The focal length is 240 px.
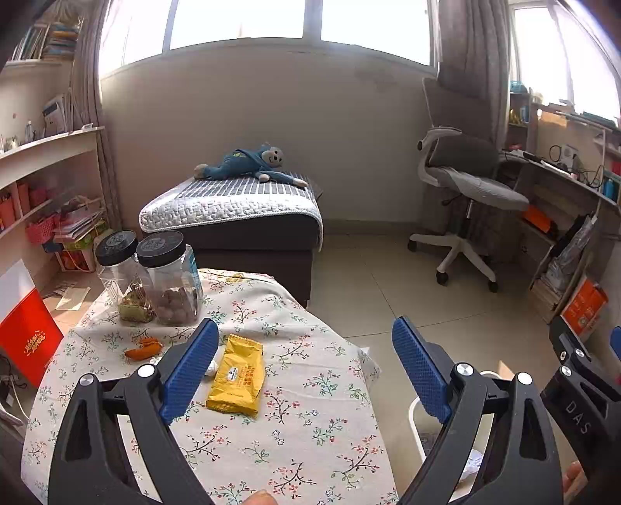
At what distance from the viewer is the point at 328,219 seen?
1358mm

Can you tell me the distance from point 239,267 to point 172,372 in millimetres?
646

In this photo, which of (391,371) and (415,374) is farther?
(391,371)

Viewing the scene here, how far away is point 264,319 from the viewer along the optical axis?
16.64 inches

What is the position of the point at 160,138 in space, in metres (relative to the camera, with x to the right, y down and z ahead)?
(-0.768, -0.627, 0.988)

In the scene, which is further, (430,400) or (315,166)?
(315,166)

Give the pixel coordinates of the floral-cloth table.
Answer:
[310, 418]

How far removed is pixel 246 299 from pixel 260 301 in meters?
0.029

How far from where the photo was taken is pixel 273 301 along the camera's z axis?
48.0 centimetres

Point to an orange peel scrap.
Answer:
(143,348)

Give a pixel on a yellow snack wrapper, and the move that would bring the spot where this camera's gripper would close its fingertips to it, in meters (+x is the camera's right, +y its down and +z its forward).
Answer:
[236, 375], offset (-0.102, 0.141, 0.186)

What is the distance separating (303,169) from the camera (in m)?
1.198

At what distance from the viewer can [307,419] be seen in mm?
272

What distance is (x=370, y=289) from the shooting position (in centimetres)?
96.3

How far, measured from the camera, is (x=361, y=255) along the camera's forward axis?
3.932 ft

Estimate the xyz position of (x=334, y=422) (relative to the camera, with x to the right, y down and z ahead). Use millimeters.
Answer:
(39, 224, 268)

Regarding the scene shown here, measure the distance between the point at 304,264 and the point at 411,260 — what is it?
2.338ft

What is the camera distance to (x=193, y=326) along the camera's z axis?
40.1 cm

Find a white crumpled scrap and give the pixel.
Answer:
(210,367)

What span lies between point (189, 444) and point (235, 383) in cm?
12.0

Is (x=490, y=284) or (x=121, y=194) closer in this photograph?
(x=490, y=284)
